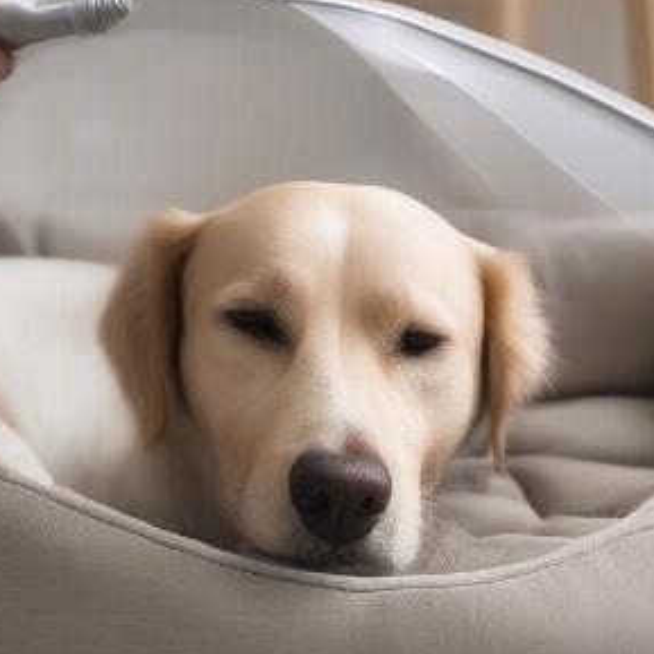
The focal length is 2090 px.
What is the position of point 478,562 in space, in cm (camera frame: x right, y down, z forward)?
(10, 15, 133)

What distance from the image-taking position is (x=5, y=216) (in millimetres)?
1466

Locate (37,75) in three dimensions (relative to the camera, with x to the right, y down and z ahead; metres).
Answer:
(-0.19, -0.16, 1.36)

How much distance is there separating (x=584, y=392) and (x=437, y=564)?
1.88 feet

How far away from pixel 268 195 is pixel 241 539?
225 mm

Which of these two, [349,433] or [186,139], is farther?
[186,139]

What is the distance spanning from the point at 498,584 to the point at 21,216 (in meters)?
0.48

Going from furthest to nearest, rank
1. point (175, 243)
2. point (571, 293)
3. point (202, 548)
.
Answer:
point (571, 293) > point (175, 243) > point (202, 548)

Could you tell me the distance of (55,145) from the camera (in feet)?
4.61

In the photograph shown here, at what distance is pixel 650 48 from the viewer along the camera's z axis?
320 centimetres

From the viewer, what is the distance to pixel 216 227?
4.46 feet

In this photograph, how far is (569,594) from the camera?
1.19 m

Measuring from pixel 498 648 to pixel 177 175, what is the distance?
0.43 m

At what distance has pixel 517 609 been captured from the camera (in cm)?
117

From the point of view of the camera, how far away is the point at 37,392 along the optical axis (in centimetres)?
143

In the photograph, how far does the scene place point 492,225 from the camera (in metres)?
1.42

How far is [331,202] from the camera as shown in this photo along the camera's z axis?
132 cm

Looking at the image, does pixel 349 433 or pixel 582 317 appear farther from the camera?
pixel 582 317

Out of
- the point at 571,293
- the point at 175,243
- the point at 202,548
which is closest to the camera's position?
the point at 202,548

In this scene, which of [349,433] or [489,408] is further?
[489,408]

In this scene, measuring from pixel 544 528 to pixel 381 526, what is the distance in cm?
29

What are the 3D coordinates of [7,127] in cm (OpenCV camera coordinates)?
(-21, -13, 140)

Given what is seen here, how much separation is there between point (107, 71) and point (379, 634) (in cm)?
44
